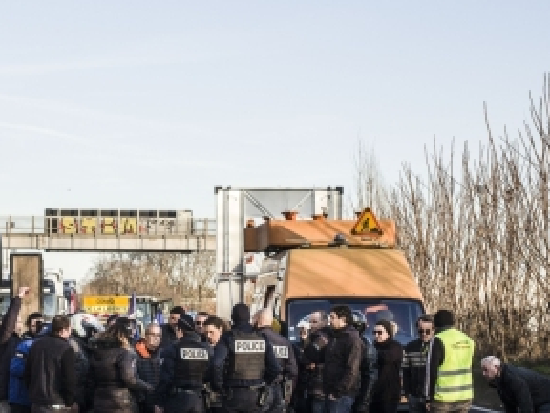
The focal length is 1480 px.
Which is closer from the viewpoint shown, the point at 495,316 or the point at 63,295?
the point at 495,316

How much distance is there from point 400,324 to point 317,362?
324 centimetres

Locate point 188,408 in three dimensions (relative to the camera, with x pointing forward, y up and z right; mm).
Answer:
(15037, -2053, -882)

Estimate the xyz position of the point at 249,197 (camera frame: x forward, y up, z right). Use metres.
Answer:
(27.02, 0.16, -0.47)

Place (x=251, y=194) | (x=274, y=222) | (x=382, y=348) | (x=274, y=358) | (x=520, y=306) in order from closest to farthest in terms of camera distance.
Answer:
(x=274, y=358) < (x=382, y=348) < (x=274, y=222) < (x=251, y=194) < (x=520, y=306)

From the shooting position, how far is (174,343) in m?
15.1

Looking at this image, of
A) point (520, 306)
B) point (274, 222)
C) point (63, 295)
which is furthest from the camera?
point (63, 295)

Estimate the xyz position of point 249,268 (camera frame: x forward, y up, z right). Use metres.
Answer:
(25.35, -1.06, -0.44)

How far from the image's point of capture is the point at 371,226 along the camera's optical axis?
21.5 m

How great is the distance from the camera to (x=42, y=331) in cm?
1631

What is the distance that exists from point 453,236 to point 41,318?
23.7 metres

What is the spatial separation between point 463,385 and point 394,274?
444cm

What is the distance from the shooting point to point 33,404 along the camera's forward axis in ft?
48.9

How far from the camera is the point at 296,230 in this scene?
22.3m

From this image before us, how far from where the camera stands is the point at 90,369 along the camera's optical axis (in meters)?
15.2

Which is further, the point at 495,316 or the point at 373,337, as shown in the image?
the point at 495,316

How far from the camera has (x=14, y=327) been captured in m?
16.7

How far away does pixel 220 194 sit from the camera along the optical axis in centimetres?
2705

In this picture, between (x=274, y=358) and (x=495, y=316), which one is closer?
(x=274, y=358)

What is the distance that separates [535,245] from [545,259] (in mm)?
567

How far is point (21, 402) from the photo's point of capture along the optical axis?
15746 mm

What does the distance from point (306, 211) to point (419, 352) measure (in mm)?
9390

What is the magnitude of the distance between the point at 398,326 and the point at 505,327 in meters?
16.7
